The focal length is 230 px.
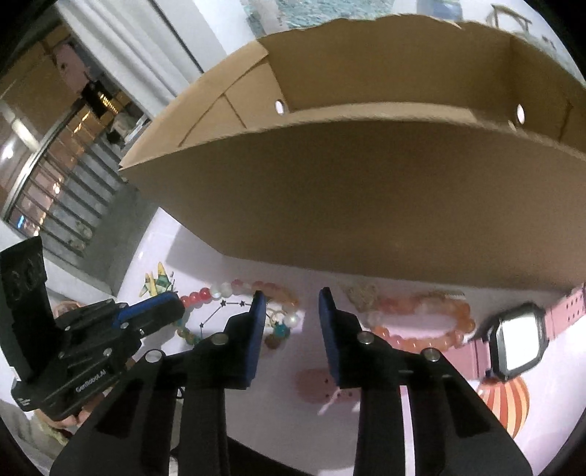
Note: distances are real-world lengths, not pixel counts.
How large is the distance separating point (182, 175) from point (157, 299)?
0.109 metres

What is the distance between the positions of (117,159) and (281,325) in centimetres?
253.0

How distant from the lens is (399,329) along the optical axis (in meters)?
0.113

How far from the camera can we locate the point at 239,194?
8.6 cm

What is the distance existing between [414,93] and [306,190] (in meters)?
0.235

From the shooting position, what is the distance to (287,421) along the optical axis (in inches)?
4.22

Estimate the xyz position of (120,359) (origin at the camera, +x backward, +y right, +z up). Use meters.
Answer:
(-0.091, -0.101, -0.070)

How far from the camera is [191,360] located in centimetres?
6.5

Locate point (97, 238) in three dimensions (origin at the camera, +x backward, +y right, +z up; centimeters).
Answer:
(-154.0, -181.5, 3.0)

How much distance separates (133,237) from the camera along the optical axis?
1214 mm

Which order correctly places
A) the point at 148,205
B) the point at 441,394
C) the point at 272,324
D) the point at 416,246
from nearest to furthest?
the point at 441,394 → the point at 416,246 → the point at 272,324 → the point at 148,205

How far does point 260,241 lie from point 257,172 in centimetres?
6.3

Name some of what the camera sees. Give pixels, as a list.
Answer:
- pink-strapped watch (516,341)
- peach bead bracelet (432,326)

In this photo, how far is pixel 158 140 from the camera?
114 millimetres

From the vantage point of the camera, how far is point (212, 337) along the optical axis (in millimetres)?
78

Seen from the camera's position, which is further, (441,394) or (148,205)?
(148,205)

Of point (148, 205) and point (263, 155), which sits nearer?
point (263, 155)

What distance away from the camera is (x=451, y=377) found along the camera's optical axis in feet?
0.169
